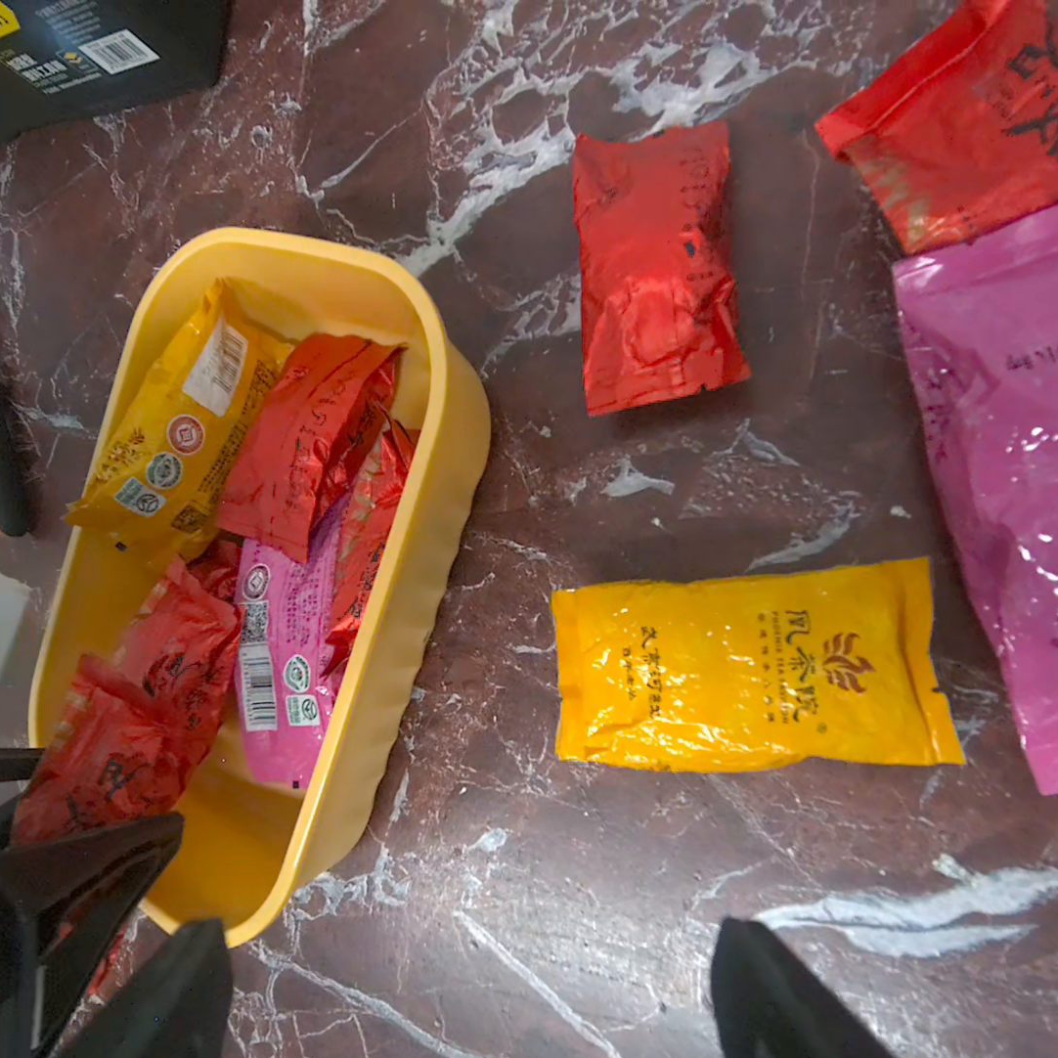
Need the red bag at [657, 270]'s length. A rough figure will do.
Answer: 0.09 meters
What's the grasp width for the red bag at [657, 270]? A rough figure will do.
Answer: 0.05 meters
Depth estimate for the red bag at [657, 270], please. A rough figure will do.
Answer: 0.22 meters
what depth is the orange bag at [748, 666] at
A rough figure will do.
Answer: 0.19 meters
